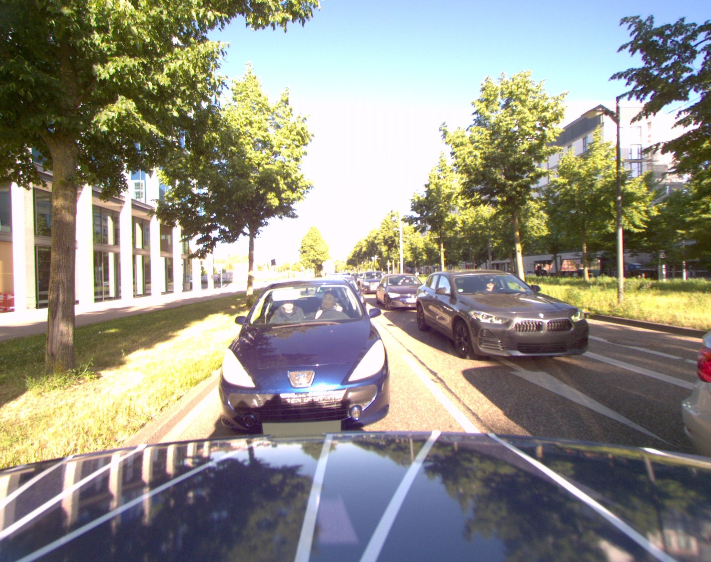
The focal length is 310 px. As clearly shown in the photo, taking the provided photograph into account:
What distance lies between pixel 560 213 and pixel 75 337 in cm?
3045

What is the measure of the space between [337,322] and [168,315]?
11399 mm

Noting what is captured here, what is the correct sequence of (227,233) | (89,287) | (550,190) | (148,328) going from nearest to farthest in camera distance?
(148,328) → (227,233) → (89,287) → (550,190)

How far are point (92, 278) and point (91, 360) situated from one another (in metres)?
15.8

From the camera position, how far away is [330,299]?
176 inches

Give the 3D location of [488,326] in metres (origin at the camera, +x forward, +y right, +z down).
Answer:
(4.97, 2.00, 0.68)

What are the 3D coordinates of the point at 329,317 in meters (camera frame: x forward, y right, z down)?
(4.86, -0.42, 0.55)

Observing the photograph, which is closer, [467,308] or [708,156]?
[467,308]

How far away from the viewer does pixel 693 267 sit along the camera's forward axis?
5302cm

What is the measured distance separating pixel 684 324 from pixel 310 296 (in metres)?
8.58

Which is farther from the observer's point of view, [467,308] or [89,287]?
[89,287]

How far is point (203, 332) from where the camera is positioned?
28.1ft

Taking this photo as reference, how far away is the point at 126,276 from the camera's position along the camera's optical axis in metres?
20.9

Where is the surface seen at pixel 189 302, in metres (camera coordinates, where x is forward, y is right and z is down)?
(19.79, -10.97, 1.40)

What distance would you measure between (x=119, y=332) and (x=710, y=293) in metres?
24.2

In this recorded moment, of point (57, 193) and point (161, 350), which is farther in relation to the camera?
point (161, 350)

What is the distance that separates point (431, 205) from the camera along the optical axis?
2620 cm

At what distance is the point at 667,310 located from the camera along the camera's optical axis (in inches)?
391

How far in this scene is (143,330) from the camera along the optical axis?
363 inches

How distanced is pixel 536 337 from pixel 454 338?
1373 mm

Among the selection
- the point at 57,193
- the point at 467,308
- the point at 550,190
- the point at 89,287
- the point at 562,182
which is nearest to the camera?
the point at 57,193

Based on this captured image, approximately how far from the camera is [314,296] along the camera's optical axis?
430 cm

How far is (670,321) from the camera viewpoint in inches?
307
